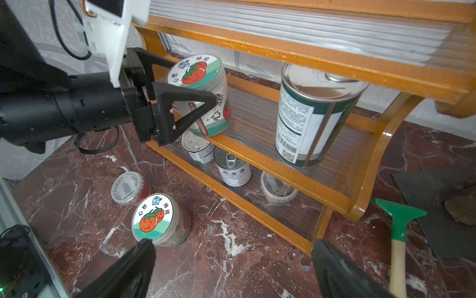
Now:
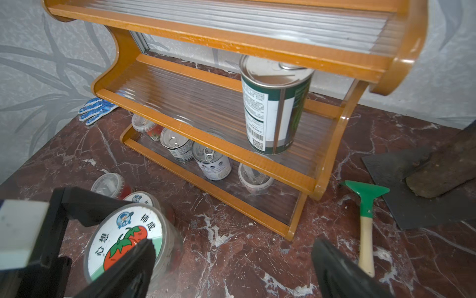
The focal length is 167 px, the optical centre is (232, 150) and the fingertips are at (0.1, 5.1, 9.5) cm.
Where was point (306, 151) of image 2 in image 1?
[334, 164]
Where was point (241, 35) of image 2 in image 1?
[287, 43]
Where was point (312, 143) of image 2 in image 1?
[340, 156]
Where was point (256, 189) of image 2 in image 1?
[279, 200]
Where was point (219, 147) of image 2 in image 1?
[245, 155]
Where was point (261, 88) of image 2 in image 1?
[306, 100]
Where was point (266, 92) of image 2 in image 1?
[312, 105]
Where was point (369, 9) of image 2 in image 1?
[435, 19]
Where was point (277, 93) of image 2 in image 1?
[324, 107]
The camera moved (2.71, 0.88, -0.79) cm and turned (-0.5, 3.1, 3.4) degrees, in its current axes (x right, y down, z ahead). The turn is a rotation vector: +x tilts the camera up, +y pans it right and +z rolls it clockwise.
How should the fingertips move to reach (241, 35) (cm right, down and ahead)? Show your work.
Match in image 1: (287, 43)
Lens distortion: small
Without the rotation = (287, 43) rotated by (0.5, -3.1, -3.4) degrees = (271, 40)
Parallax in x = 271 − 241 = 30 px
Pixels from centre = 271 − 232 = 39 px
Depth = (focal length × move right − pixels from centre × move ahead) / parallax = (167 × 2.71 − 39 × (-0.79)) / 30 = (452.57 − (-30.81)) / 30 = 483.38 / 30 = 16.1 cm
Right of the camera ≈ 0.9 cm
Down from the camera ≈ -10.3 cm
Offset = (right, down, depth) − fingertips = (0.9, -10.3, 16.1) − (0.1, 5.1, 9.5) = (0.8, -15.4, 6.6) cm
Between the fingers? no
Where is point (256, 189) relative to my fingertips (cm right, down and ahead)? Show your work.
Match in image 1: (279, 200)
Lens distortion: small
Without the rotation = (279, 200) rotated by (0.5, -3.1, -3.4) degrees = (272, 195)
Parallax in x = 272 − 256 = 16 px
Pixels from centre = 272 − 232 = 40 px
Depth = (focal length × move right − pixels from centre × move ahead) / parallax = (167 × 2.71 − 40 × (-0.79)) / 16 = (452.57 − (-31.6)) / 16 = 484.17 / 16 = 30.3 cm
Right of the camera ≈ 4.4 cm
Down from the camera ≈ 6.6 cm
Offset = (right, down, depth) − fingertips = (4.4, 6.6, 30.3) − (0.1, 5.1, 9.5) = (4.3, 1.5, 20.8) cm
Between the fingers? no
